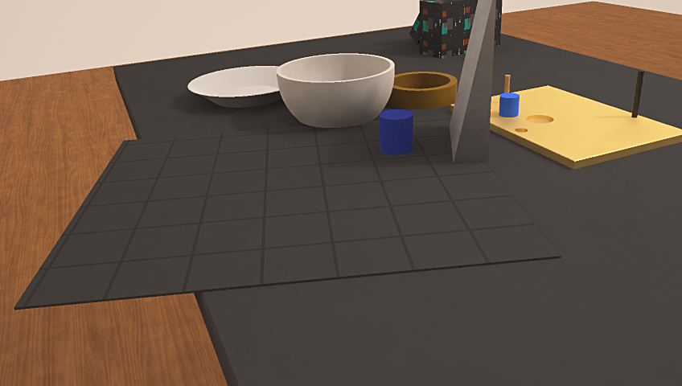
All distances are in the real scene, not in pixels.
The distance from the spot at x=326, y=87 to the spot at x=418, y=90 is 14.0cm.
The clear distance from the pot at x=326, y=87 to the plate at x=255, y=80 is 1.7cm.
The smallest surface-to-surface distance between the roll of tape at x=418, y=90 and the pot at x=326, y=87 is 1.0cm.
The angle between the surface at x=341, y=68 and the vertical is 8°.
